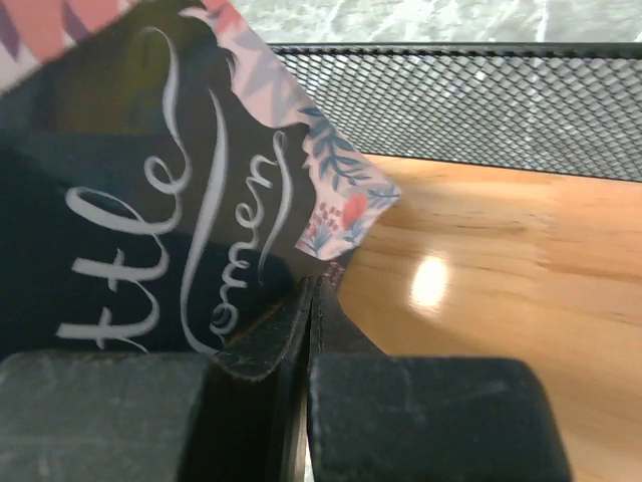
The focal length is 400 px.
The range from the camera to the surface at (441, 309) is 7 in.
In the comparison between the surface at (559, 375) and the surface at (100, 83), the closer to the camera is the surface at (100, 83).
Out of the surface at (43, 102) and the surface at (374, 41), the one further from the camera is the surface at (374, 41).
